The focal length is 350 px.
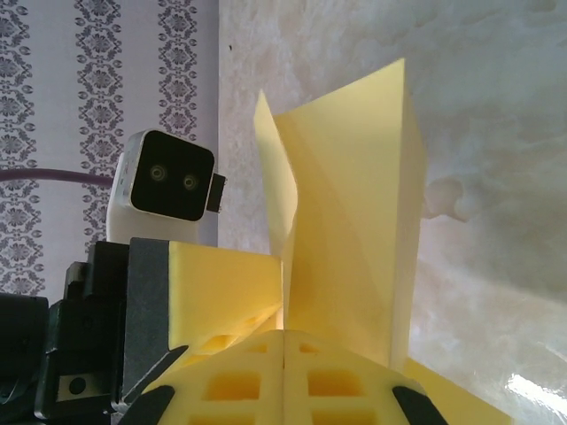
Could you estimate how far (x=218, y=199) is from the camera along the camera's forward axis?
19.1 centimetres

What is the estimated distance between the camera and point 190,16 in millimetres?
624

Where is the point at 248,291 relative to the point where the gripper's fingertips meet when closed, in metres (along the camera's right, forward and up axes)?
(-0.012, 0.023, 0.010)

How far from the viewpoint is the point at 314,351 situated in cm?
7.8

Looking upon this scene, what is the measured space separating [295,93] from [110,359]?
0.321 meters

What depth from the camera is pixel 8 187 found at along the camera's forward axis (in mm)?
553

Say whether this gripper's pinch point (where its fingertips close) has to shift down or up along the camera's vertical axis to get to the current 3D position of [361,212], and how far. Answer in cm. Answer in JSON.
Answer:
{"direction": "up", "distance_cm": 3.6}

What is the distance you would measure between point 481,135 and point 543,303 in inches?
3.66

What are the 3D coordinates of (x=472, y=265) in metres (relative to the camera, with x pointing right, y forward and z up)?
(0.109, 0.200, -0.028)

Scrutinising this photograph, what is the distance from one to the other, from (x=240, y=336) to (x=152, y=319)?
0.097 ft

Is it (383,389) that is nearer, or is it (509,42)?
(383,389)

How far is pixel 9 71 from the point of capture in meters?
0.531

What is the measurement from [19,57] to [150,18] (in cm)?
21.3

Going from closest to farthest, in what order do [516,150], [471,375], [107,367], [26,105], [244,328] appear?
[244,328]
[107,367]
[516,150]
[471,375]
[26,105]

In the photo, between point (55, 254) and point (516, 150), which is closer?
point (516, 150)

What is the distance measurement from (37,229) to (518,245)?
0.671 metres

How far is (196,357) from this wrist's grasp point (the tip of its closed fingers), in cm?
3.0

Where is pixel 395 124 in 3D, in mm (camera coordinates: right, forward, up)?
(37, 116, 31)

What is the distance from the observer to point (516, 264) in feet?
0.587

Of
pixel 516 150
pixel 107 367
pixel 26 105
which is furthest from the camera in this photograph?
pixel 26 105

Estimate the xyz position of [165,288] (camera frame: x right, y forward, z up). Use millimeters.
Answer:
(-38, 112, -23)

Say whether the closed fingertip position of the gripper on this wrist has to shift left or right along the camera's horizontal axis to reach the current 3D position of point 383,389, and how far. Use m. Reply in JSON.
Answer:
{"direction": "right", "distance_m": 0.017}

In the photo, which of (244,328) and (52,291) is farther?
(52,291)

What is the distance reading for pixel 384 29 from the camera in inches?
10.17

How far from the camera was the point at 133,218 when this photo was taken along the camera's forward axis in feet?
0.532

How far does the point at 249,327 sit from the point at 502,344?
15.3cm

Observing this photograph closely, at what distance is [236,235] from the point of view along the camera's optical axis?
0.570 m
